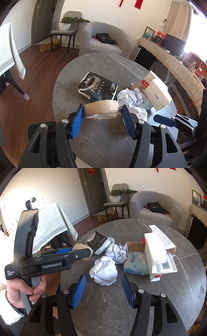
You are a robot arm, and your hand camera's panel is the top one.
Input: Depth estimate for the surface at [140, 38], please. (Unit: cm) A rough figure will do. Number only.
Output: 132
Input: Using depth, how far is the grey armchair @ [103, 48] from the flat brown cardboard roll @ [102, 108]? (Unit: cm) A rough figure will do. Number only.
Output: 100
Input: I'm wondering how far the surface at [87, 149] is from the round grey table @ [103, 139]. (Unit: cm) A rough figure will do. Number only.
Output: 3
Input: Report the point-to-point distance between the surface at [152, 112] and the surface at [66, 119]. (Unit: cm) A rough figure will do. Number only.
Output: 22
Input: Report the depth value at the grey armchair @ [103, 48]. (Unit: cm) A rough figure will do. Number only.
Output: 95
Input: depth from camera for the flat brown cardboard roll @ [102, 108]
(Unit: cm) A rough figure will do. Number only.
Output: 10
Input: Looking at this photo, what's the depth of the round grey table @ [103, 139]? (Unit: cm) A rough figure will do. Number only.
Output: 12
